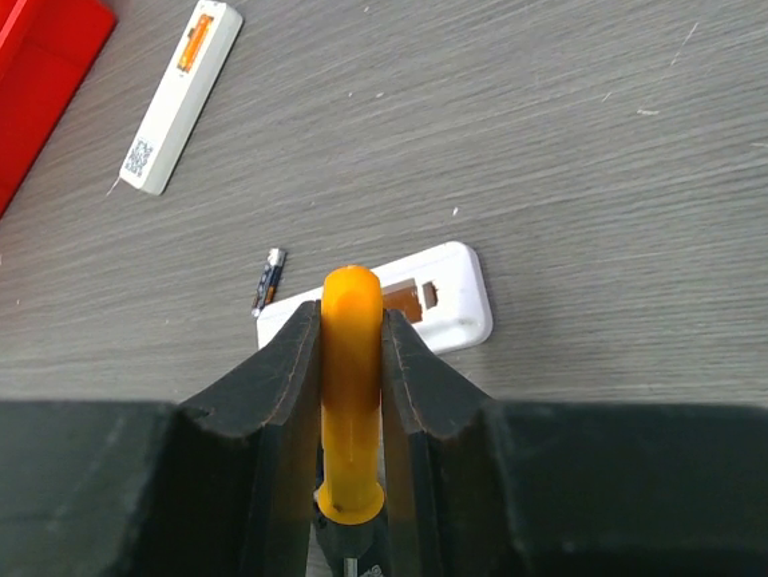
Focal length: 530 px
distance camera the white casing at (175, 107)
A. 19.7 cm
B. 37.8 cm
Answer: B
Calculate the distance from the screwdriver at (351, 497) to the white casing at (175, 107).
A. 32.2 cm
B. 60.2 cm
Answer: A
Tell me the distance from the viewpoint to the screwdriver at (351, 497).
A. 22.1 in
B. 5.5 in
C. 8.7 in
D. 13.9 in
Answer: B
